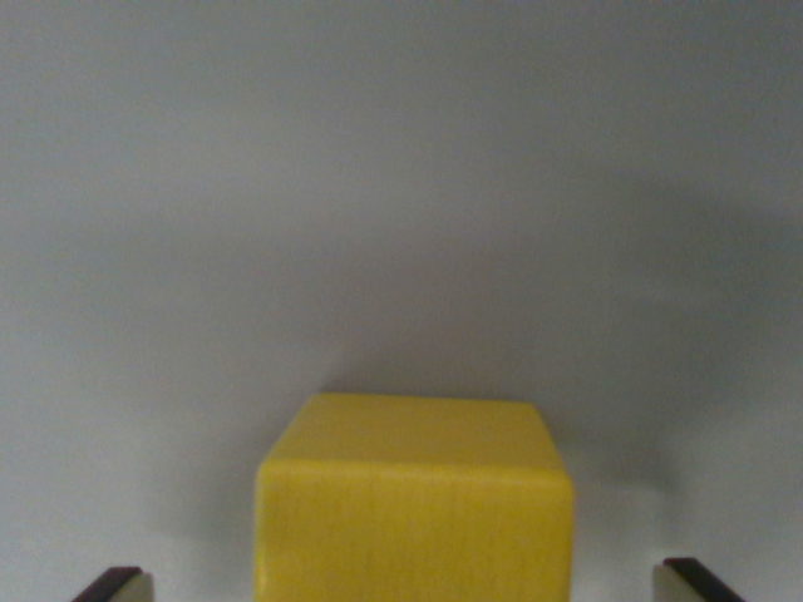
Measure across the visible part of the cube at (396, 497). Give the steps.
Real span ≈ 4.2 cm
Edge pixels: (256, 497), (571, 497)
Apparent span = 571 - 256 = 315 px
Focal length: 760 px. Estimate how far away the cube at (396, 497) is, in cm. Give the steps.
Depth = focal length · real span / apparent span = 760 · 4.2 / 315 = 10.1 cm
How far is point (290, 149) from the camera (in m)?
0.138
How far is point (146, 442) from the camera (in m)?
0.146
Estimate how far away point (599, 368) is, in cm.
14.1
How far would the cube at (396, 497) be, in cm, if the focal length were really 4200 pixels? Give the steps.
Depth = focal length · real span / apparent span = 4200 · 4.2 / 315 = 56.0 cm
